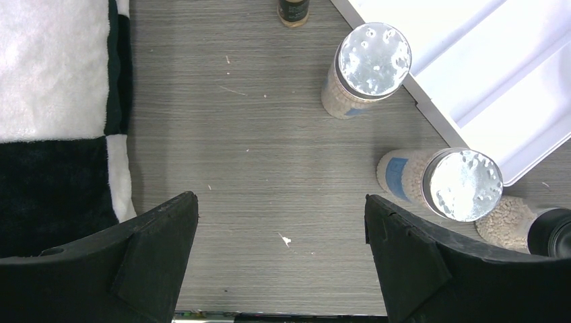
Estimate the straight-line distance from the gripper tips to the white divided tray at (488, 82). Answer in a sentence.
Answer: The distance separating the white divided tray from the fingertips is 35.0 cm.
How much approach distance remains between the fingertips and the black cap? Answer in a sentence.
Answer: The gripper's remaining advance to be level with the black cap is 4.1 cm.
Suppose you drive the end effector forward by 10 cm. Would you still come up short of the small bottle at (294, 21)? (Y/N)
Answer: Y
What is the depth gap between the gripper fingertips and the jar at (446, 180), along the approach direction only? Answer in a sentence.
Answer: In the pointing direction, the distance still to close between the jaws and the jar at (446, 180) is 5.1 cm.
